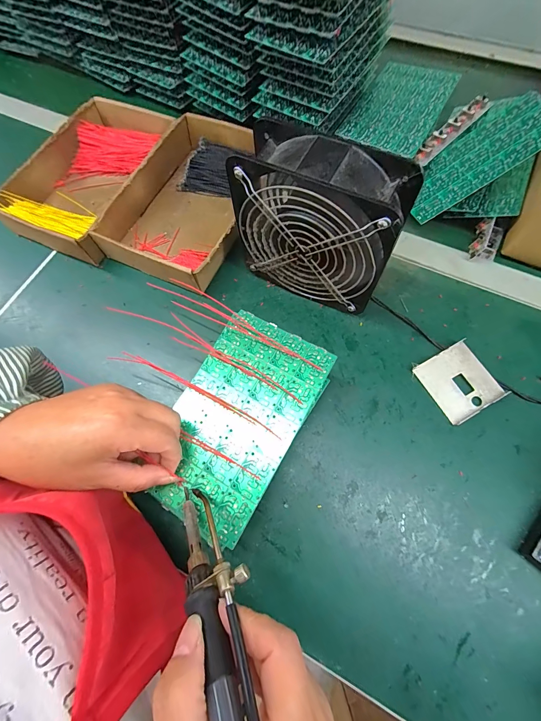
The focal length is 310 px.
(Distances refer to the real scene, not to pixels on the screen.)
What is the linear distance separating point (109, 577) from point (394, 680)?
0.24 metres

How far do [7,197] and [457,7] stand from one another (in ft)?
3.24

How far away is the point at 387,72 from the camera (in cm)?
45.1

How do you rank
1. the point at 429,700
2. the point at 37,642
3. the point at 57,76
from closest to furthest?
the point at 37,642, the point at 429,700, the point at 57,76

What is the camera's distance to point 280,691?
0.13 m

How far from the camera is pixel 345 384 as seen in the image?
0.33 meters

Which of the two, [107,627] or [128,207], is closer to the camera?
[107,627]

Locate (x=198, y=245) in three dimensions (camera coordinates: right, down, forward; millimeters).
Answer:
(-93, -147, 401)

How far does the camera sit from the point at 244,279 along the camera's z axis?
1.255 ft

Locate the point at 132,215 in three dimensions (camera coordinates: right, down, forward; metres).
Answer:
(-0.182, -0.191, 0.410)

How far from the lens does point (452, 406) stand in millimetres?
316

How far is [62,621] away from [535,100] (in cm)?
65.3

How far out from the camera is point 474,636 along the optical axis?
0.841ft

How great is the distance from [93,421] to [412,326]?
323mm

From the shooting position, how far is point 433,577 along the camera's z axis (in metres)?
0.27

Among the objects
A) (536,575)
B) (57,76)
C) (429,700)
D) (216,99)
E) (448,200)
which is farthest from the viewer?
(57,76)

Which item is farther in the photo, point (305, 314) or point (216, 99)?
point (216, 99)

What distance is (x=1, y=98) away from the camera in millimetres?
545

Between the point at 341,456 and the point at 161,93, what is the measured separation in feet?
2.03

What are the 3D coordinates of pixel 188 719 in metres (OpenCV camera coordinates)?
(-0.034, 0.149, 0.130)

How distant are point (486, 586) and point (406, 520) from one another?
78 mm

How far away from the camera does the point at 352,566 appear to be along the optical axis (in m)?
0.28
